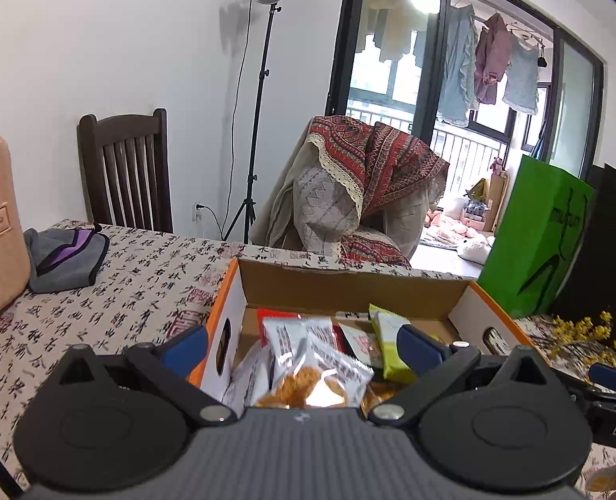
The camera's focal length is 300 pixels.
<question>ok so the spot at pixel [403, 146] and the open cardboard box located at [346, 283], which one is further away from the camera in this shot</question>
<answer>The spot at pixel [403, 146].</answer>
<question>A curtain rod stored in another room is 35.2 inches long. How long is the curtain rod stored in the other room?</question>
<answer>35.2 inches</answer>
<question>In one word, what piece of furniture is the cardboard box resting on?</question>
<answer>Table</answer>
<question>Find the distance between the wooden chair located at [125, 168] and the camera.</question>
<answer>~72.6 cm.</answer>
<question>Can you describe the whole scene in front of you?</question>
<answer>An open cardboard box holding several packets sits on a table covered with a patterned cloth, with your two dark gripper arms in the foreground. Behind it are a dark wooden chair, a thin black stand and a seat draped with a red patterned throw. Through the glass doors at the back, clothes are hanging up on a balcony.</answer>
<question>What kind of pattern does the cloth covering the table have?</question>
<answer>Small dark red and black motifs</answer>
